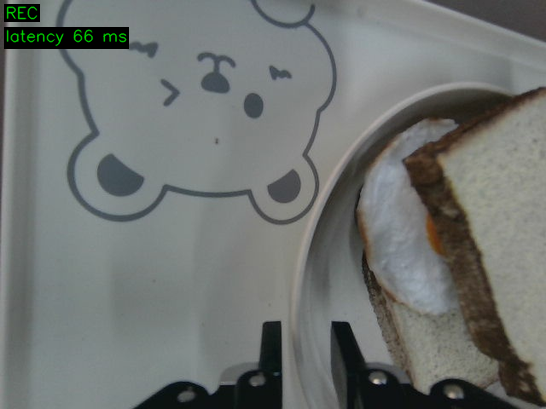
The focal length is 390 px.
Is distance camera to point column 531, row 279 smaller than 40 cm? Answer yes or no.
yes
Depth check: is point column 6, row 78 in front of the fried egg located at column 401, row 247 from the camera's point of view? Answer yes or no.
yes
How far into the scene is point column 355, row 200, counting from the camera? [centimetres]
19.8 cm
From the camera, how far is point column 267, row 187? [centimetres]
18.8 cm
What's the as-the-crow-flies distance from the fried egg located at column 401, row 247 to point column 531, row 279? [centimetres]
5.7 cm
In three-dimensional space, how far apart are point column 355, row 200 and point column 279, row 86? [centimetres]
6.7 cm
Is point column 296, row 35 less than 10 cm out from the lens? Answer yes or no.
no
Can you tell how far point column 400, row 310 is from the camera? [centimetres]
19.0 cm
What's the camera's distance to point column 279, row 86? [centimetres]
18.9 cm
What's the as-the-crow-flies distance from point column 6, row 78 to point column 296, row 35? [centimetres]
12.3 cm
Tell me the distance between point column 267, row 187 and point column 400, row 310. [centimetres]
8.8 cm
